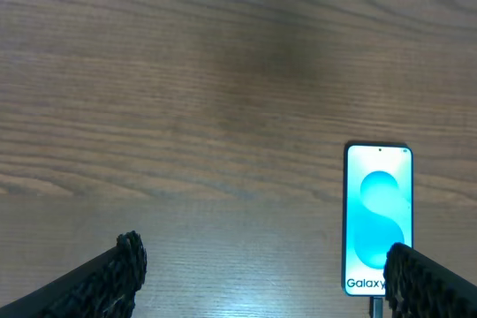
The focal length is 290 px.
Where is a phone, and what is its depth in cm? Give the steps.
Pixel: (378, 162)
Edge pixels: (376, 295), (379, 143)
Apparent size = √((379 - 376)² + (295 - 143)²) = 152 px
True size ≈ 15.8 cm
Depth = focal length × true size / apparent size = 290 × 15.8 / 152 = 30.1 cm
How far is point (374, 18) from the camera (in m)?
0.330
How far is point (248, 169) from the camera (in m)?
0.300
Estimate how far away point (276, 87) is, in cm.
31.0
